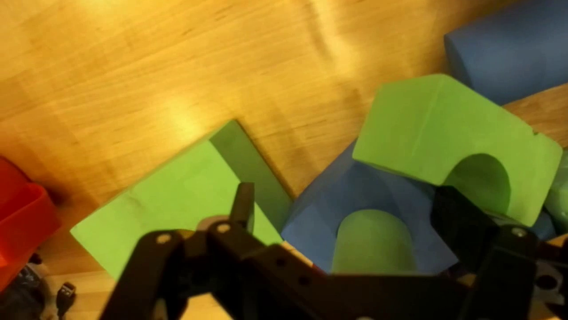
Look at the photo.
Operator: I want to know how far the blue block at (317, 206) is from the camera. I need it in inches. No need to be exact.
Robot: 7 inches
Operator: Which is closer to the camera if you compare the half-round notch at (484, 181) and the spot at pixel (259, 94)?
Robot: the half-round notch at (484, 181)
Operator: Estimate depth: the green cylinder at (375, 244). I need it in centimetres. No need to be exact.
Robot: 14 centimetres
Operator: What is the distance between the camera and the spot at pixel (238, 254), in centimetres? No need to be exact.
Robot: 10 centimetres
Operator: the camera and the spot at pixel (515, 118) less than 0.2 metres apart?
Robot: yes
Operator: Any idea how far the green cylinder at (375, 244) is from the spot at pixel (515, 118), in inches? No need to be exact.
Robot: 3 inches
